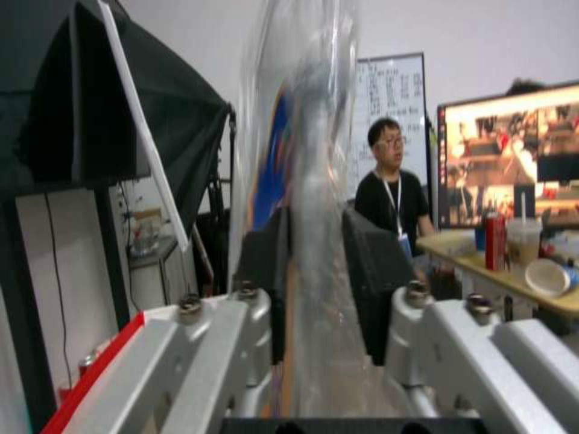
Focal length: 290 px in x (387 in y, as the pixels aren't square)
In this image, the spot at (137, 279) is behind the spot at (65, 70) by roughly 0.78 m.
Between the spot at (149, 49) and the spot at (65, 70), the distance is 0.36 m.
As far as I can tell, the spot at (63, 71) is 0.79 m from the camera.
